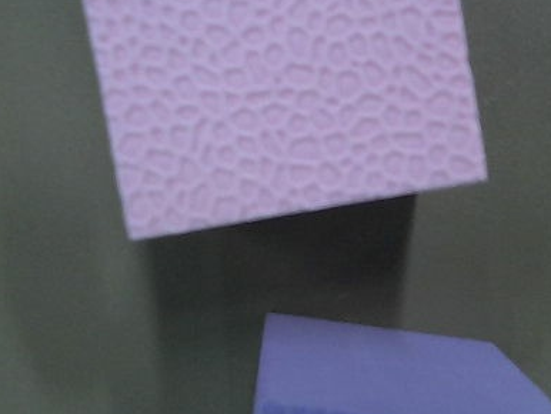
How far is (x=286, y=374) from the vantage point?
128mm

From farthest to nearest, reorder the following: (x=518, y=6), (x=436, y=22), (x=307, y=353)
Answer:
(x=518, y=6) > (x=307, y=353) > (x=436, y=22)

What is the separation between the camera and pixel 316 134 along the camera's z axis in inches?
4.18

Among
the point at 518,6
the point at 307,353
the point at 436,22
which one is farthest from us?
the point at 518,6

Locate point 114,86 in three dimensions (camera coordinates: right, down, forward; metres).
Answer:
(-0.026, -0.019, 0.107)

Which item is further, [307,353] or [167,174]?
[307,353]

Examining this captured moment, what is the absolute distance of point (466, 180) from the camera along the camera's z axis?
10.6cm

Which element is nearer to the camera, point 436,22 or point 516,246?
point 436,22

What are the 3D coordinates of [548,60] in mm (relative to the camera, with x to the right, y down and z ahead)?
(71, -38, 165)

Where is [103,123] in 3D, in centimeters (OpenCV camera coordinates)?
(-4.4, -2.1, 16.9)

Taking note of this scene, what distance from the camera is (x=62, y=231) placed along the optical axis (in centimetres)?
17.3

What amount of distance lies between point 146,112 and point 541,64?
0.109 metres

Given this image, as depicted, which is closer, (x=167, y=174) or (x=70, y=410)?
(x=167, y=174)

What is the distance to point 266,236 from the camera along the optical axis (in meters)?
0.172

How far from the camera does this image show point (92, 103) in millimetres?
169

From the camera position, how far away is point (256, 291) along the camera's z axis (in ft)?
0.570

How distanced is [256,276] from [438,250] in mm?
48

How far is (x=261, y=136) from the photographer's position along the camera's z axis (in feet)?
0.350

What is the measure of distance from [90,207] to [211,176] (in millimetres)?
74

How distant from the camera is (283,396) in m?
0.117

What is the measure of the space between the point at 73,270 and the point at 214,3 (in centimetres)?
9.4

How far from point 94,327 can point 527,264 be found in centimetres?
11.4
